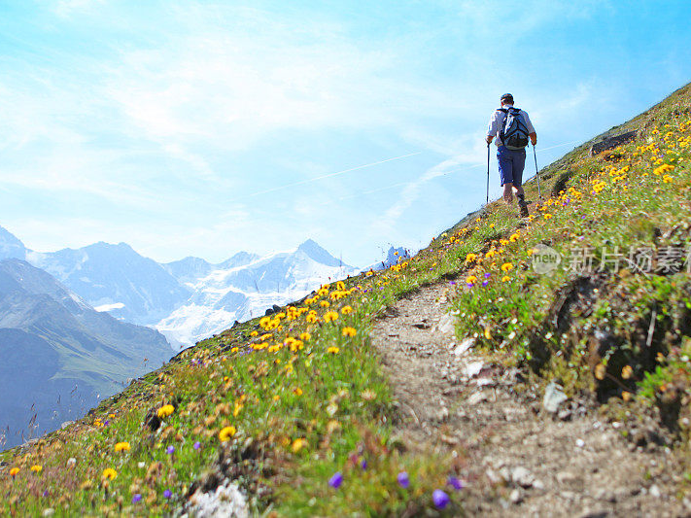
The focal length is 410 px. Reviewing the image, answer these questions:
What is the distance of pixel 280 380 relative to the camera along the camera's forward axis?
214 inches

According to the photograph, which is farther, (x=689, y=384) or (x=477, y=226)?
(x=477, y=226)

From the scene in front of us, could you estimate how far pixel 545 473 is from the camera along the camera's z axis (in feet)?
11.3

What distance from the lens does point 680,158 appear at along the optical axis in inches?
313

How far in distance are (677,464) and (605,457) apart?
1.70ft

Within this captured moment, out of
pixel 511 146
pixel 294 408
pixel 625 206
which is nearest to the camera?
pixel 294 408

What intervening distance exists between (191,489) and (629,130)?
94.1 ft

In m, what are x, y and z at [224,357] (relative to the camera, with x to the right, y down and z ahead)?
(-2.52, 2.07, 8.71)

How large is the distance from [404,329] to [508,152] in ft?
26.3

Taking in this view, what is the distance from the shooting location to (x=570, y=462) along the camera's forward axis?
3571 millimetres

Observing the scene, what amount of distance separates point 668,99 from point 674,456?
145 feet

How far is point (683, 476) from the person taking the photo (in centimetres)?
300

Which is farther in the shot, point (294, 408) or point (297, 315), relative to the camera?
point (297, 315)

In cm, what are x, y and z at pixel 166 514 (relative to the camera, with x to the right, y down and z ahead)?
(-190, 272, 443)

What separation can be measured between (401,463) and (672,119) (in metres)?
21.1

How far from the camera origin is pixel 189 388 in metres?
7.01

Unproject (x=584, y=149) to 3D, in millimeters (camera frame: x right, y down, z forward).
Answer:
(19298, -8844, 32478)

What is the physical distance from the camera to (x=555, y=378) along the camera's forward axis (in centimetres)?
464

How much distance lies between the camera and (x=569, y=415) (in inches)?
164

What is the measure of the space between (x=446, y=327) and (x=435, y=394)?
2.23 m

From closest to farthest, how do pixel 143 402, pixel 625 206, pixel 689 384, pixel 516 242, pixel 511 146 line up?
pixel 689 384, pixel 625 206, pixel 516 242, pixel 143 402, pixel 511 146

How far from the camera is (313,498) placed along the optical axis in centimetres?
321

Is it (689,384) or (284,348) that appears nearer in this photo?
(689,384)
